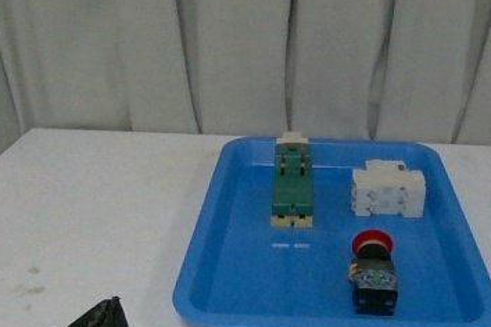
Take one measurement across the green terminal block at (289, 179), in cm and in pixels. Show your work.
True span ≈ 4.2 cm
Opposite edges: (273, 179), (312, 179)
Span in the image = 312 - 273 = 39 px
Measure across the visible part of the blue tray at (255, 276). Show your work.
True span ≈ 25.6 cm
Opposite edges: (194, 232), (474, 243)
Span in the image = √((474 - 194)² + (243 - 232)²) = 280 px
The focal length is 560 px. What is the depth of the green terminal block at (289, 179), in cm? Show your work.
Distance from the camera = focal length × true span / span in the image = 560 × 4.2 / 39 = 60.3 cm
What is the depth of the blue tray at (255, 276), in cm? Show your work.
Distance from the camera = focal length × true span / span in the image = 560 × 25.6 / 280 = 51.2 cm
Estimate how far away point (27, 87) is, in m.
0.726
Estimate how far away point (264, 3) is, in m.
0.636
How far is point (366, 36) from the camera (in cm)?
65.6
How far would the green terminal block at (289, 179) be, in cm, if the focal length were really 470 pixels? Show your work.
Distance from the camera = focal length × true span / span in the image = 470 × 4.2 / 39 = 50.6 cm
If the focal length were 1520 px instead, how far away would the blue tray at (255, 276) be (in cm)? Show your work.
Distance from the camera = focal length × true span / span in the image = 1520 × 25.6 / 280 = 139.0 cm
